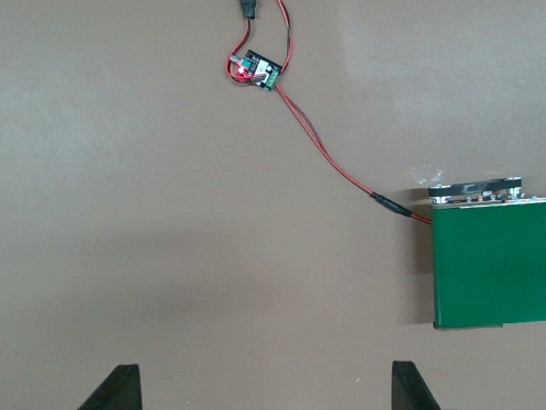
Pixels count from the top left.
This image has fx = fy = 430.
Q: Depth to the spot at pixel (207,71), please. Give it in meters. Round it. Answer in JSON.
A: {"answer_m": 0.56}
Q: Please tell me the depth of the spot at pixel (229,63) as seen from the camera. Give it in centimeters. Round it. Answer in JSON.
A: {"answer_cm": 55}
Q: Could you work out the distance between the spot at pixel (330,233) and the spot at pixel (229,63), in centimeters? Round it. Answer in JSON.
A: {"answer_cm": 26}
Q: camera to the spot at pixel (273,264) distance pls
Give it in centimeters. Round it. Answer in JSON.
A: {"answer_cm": 59}
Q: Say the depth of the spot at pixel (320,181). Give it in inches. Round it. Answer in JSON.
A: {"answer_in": 22}
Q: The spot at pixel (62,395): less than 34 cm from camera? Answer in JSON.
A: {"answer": false}
